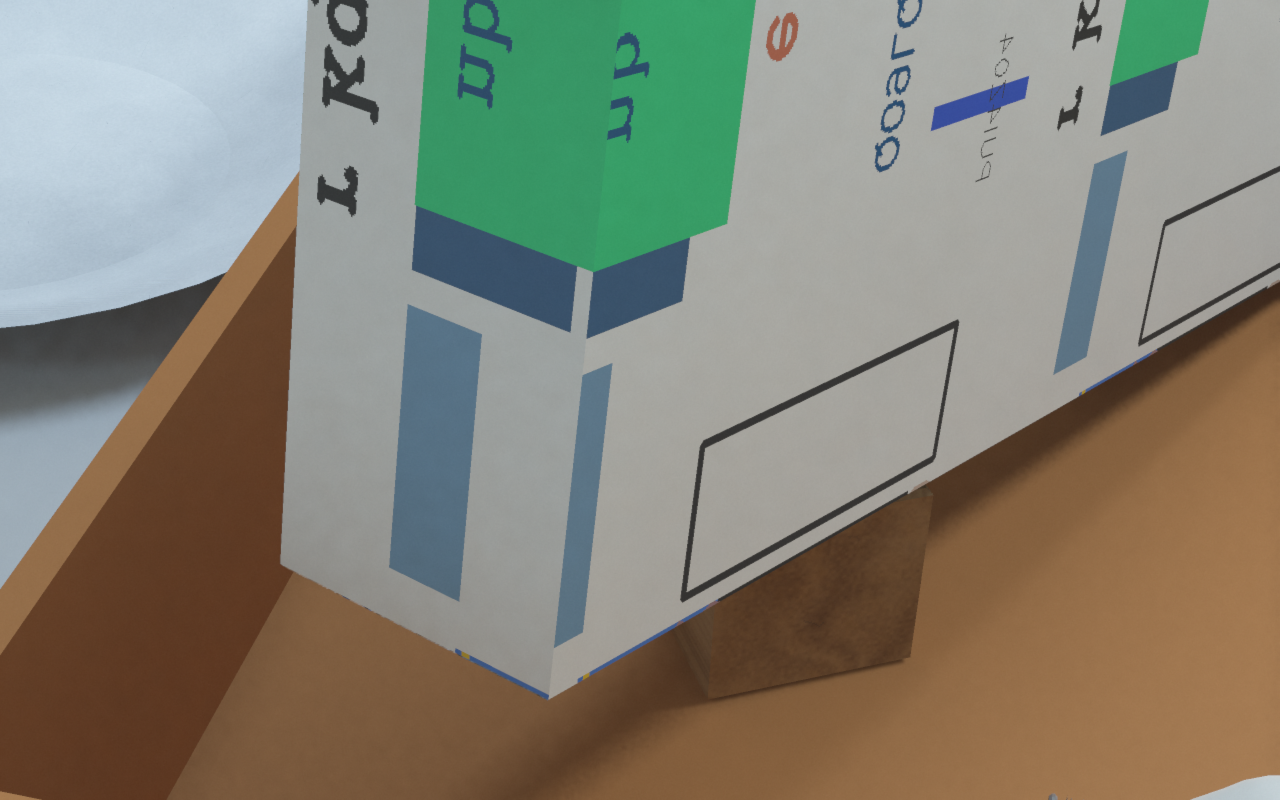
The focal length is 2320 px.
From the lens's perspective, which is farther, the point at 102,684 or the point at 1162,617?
the point at 1162,617

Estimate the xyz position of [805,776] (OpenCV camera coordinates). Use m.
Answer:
(0.029, 0.067, 0.411)

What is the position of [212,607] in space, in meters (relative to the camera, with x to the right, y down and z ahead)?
(-0.075, 0.036, 0.408)

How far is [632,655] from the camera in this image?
435mm

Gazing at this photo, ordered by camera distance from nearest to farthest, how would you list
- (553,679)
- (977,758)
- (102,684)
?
1. (553,679)
2. (102,684)
3. (977,758)

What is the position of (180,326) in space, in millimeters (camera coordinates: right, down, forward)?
(-104, -17, 525)

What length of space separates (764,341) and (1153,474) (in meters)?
0.18

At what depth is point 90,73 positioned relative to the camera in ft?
2.01

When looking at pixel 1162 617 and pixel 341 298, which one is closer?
pixel 341 298

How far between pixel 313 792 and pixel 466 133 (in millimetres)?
148

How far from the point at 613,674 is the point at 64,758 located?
11.4 centimetres

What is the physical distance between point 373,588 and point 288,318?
0.10 m

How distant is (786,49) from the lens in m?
0.32

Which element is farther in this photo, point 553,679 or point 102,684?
point 102,684

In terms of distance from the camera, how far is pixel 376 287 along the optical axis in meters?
0.32

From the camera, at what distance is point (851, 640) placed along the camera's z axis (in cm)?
42.8

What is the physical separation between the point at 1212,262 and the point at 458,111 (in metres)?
0.22

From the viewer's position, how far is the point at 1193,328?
0.48 m

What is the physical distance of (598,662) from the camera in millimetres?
329

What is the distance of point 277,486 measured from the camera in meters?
0.43

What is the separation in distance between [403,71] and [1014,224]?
129 mm

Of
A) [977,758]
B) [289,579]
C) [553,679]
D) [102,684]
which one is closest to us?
[553,679]

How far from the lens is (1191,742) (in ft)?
1.39
